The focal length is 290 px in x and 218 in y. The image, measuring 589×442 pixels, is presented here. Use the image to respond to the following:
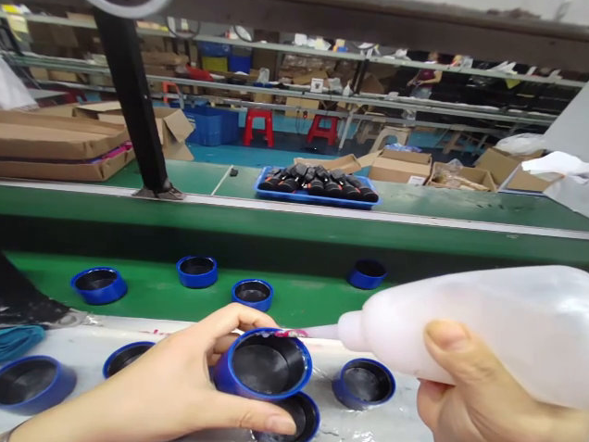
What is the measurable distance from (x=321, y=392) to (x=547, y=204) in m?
1.117

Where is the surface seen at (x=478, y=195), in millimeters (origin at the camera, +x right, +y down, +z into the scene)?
(607, -107, 1006)

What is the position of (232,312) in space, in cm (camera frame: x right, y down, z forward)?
(-4.4, 8.6, 19.5)

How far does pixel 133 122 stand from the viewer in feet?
1.882

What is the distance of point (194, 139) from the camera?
347.0cm

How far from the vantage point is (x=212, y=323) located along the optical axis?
0.187 metres

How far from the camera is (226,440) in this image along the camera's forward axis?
239mm

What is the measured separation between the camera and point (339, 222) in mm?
667

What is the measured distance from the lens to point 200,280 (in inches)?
17.15

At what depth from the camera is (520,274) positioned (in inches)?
4.32

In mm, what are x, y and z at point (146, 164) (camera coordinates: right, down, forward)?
(-303, -149, 619)

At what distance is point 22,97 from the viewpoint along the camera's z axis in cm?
108.7

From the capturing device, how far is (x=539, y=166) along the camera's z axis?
1101 millimetres
